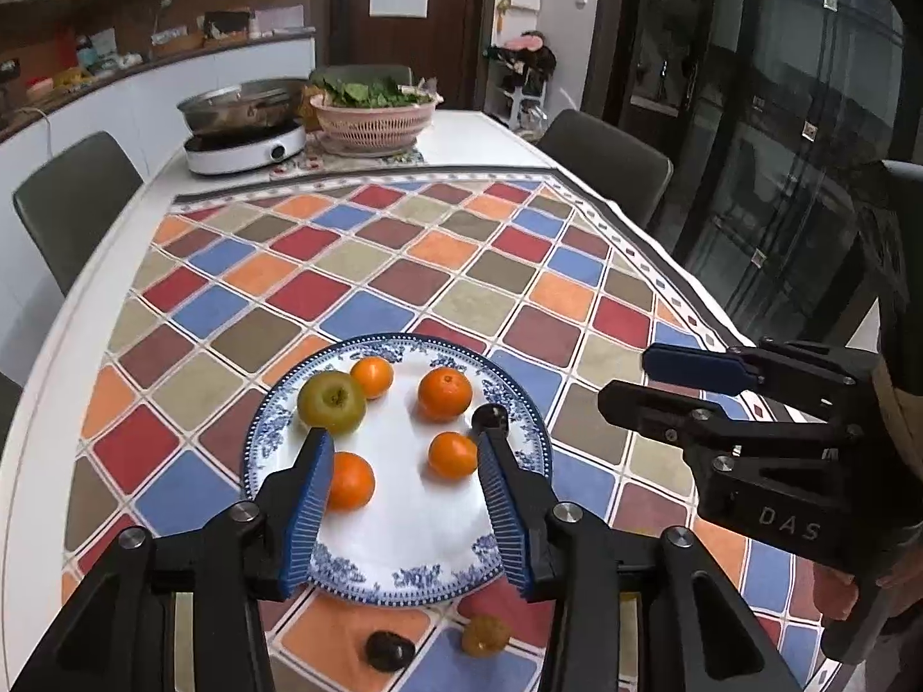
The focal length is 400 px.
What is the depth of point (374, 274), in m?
0.421
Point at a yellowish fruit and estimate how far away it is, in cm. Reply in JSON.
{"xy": [484, 634], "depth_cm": 16.7}
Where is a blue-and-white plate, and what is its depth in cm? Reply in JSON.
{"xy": [442, 576], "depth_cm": 20.2}
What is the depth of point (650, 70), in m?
1.717
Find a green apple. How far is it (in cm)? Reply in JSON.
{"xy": [331, 401], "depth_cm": 25.3}
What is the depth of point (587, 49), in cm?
134.5
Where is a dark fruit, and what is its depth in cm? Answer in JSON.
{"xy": [389, 650], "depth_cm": 16.1}
